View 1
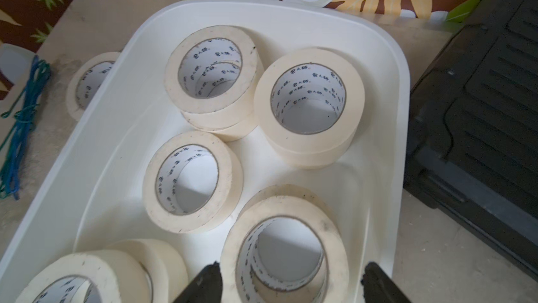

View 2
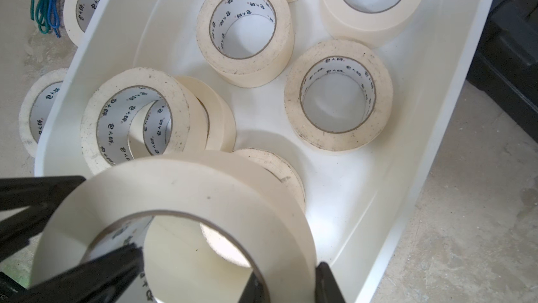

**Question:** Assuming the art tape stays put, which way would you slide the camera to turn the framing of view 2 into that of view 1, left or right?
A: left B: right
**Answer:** B: right

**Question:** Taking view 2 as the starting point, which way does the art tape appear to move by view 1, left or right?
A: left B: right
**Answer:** A: left

